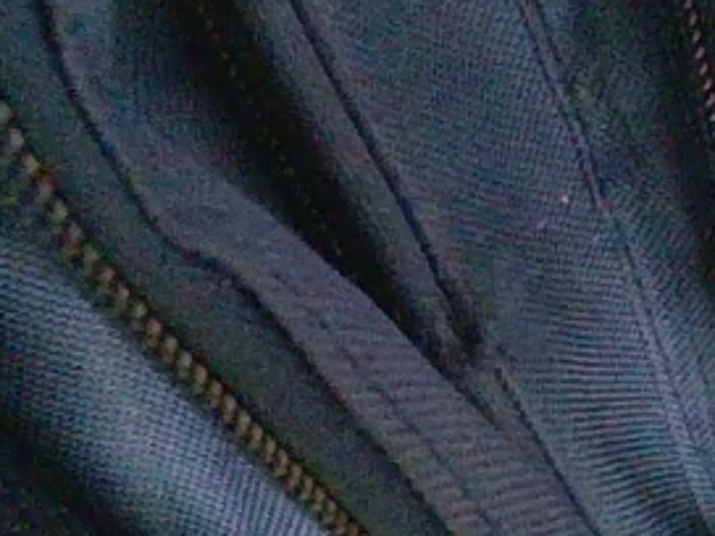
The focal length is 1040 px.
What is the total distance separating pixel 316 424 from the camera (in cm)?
9.1

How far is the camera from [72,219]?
81mm

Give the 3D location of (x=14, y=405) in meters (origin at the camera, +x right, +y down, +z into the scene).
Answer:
(-0.028, 0.011, 0.086)

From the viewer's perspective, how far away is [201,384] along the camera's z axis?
8.7cm

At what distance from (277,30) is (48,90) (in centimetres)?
2.3

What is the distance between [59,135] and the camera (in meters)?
0.080

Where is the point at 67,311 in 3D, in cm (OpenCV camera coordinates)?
(-2.3, 0.3, 8.3)

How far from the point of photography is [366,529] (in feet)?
0.305

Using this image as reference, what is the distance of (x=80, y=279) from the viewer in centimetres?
8.3

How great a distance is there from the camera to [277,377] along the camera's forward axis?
8.9 centimetres

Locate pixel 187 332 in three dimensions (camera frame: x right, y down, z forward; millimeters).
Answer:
(-14, 5, 85)

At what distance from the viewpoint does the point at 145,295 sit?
0.275 feet

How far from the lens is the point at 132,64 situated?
9.0cm
